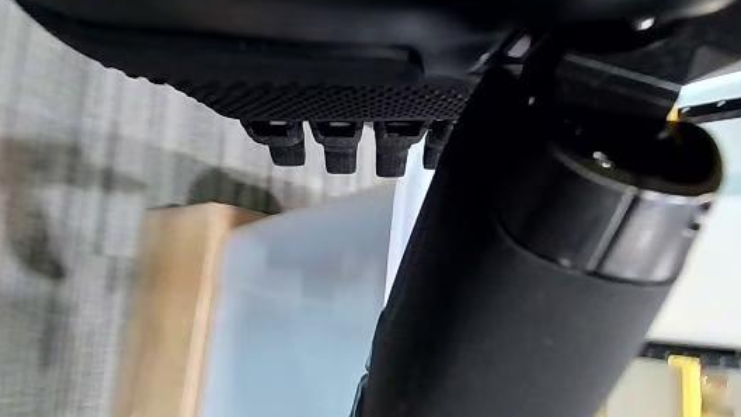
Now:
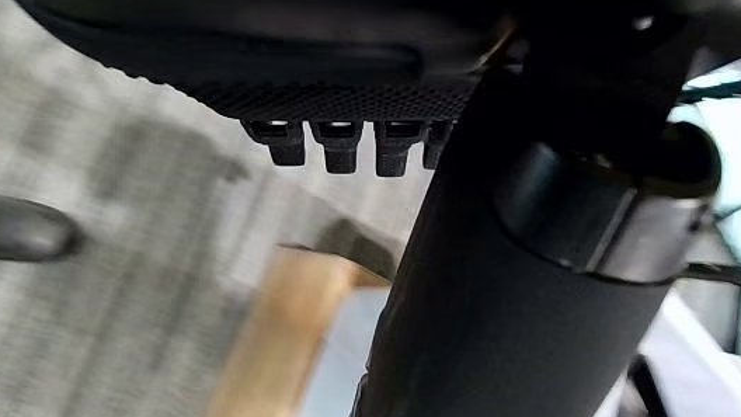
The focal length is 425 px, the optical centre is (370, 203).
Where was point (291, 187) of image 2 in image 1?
[145, 148]
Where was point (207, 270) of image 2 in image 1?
[74, 252]
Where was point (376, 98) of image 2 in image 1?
on the gripper
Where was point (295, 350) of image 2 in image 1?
[192, 301]
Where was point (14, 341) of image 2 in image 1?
out of view
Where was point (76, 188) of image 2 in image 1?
out of view
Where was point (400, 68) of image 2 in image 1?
on the gripper
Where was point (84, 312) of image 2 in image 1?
out of view
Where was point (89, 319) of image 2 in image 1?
out of view
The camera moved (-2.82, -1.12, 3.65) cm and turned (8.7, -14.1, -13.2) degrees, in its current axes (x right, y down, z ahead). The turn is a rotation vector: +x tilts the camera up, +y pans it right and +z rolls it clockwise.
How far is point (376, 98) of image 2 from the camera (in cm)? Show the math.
Same point in image 1: it moves with the camera, so can't triangulate
Estimated depth ~ 7.7 cm
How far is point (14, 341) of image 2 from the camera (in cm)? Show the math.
Same point in image 1: out of view, so can't triangulate
Estimated depth ~ 45.0 cm
